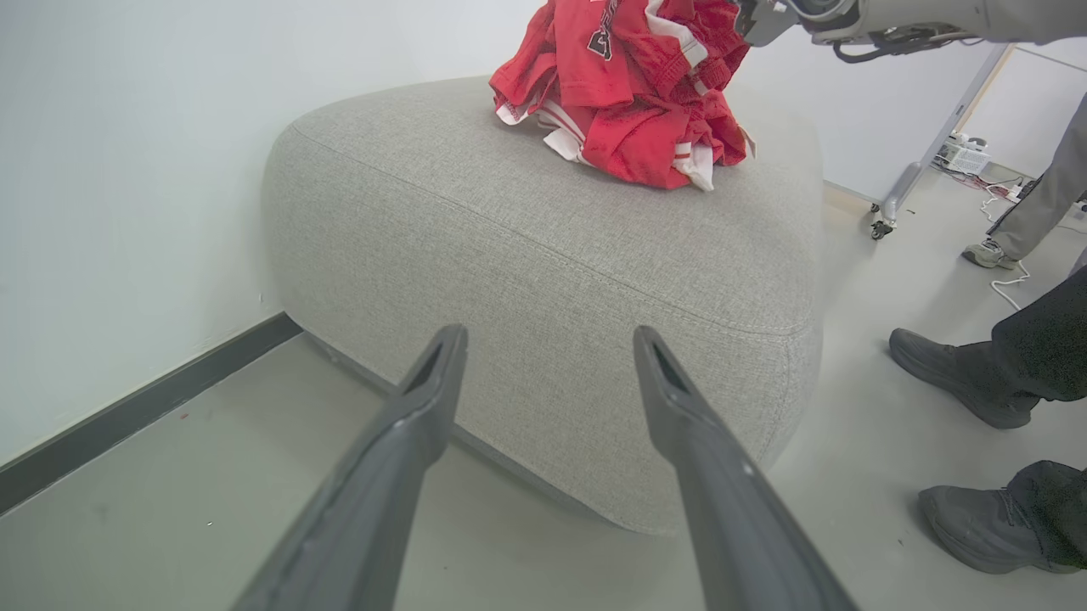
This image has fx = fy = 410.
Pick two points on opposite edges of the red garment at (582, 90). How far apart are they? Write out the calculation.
Physical size ≈ 20.7 cm
Opposite edges: (492, 88), (721, 95)
Size in the image = √((721 - 492)² + (95 - 88)²) = 229 px
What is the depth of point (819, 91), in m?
1.35
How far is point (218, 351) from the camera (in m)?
0.51
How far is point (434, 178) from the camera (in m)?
0.35
